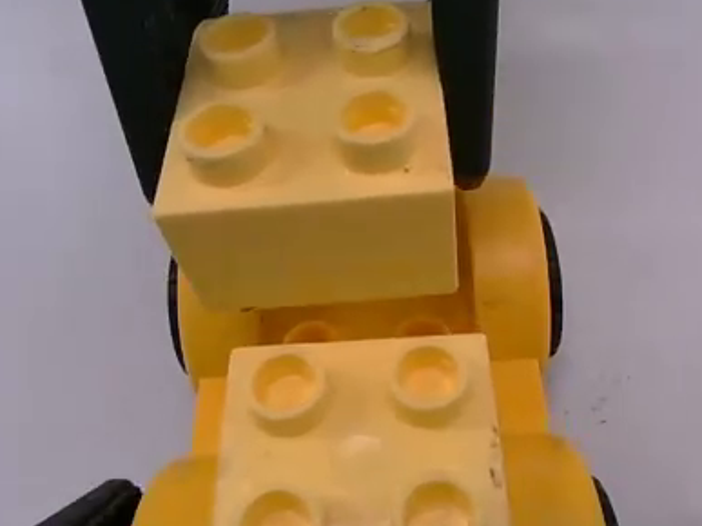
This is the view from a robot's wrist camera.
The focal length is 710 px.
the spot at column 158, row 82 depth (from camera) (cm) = 8.6
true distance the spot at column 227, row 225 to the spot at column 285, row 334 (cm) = 3.5
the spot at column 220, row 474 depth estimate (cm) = 8.1
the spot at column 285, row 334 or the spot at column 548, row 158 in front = spot at column 285, row 334
